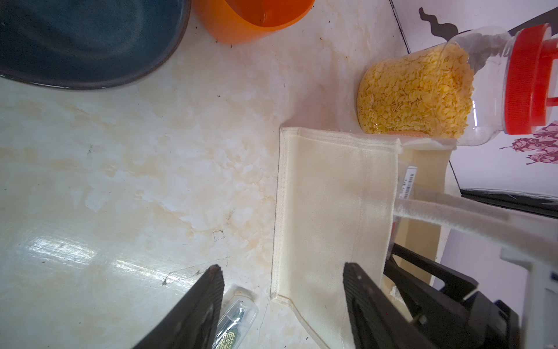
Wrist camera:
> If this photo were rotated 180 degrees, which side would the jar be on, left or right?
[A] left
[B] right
A
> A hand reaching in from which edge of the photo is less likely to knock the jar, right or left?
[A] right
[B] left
B
